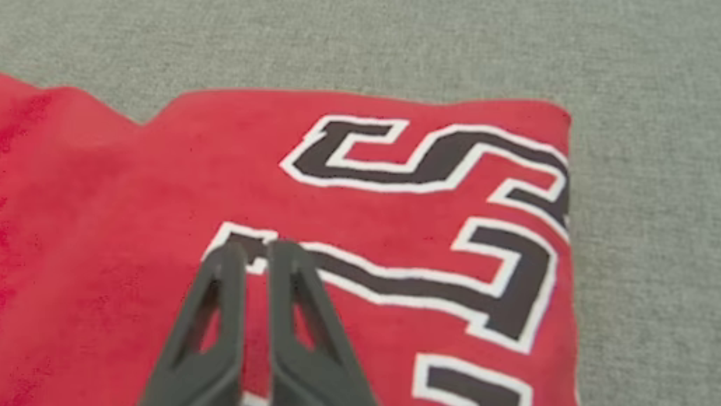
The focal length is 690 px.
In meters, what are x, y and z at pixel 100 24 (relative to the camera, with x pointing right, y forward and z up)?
(-0.098, 0.249, 0.068)

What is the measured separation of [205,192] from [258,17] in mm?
135

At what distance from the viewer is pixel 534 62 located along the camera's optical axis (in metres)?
0.241

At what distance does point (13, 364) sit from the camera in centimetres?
12.1

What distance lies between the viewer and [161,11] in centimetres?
25.8

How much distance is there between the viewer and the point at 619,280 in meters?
0.179

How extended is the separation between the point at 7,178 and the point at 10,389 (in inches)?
1.98

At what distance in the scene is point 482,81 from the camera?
23.1cm

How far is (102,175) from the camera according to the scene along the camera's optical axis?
14.4 centimetres

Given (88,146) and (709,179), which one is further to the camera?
(709,179)

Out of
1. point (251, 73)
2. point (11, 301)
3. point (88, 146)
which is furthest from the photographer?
point (251, 73)

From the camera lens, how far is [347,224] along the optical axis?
0.136 m

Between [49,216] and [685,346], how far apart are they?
0.469 ft

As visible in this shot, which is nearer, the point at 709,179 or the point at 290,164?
the point at 290,164

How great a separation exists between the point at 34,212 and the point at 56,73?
0.106 m

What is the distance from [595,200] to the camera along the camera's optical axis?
0.646ft

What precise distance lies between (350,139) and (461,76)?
92 millimetres

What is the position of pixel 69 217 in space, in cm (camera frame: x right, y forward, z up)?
(-6.1, 13.8, -0.3)

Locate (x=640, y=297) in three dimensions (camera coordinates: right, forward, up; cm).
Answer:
(6.5, 17.6, -2.2)

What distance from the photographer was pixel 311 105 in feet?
0.529

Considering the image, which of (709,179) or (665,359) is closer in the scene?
(665,359)

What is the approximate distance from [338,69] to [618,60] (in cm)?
9.1

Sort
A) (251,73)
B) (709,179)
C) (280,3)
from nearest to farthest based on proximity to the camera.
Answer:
(709,179)
(251,73)
(280,3)
